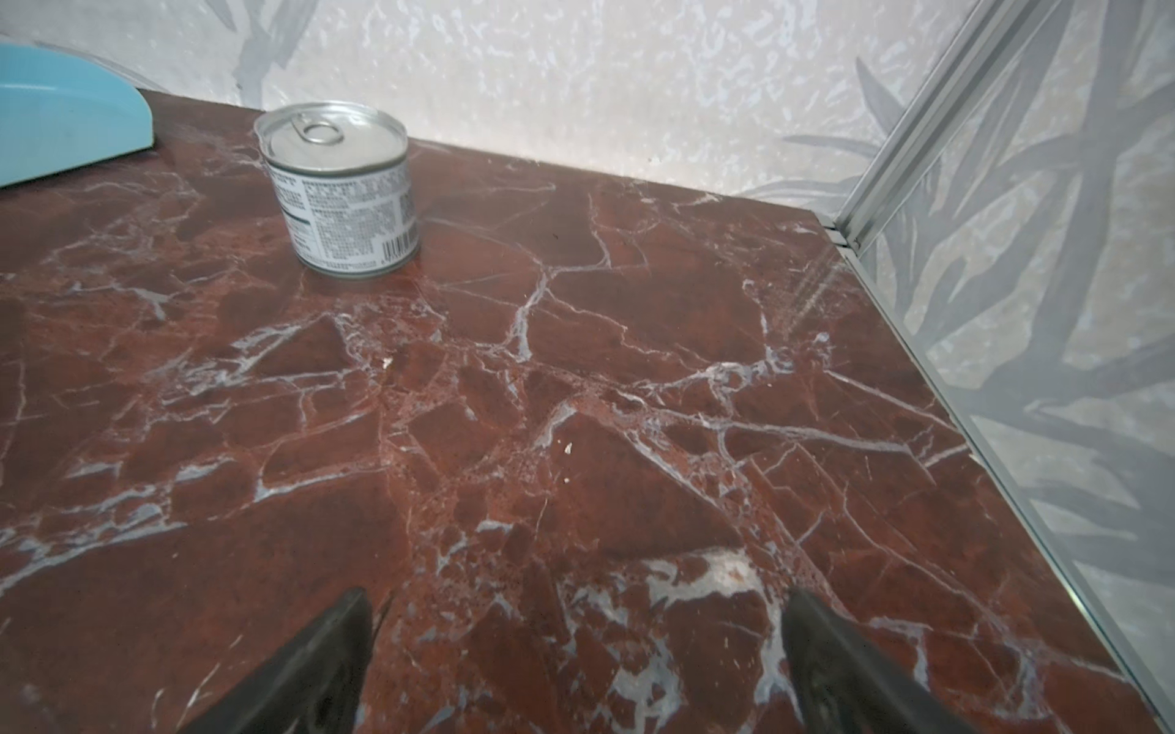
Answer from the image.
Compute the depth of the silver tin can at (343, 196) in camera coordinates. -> 8.4 in.
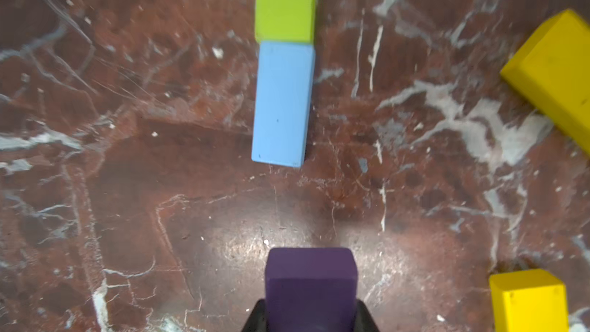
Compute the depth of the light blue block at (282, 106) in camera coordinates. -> 5.2 in.
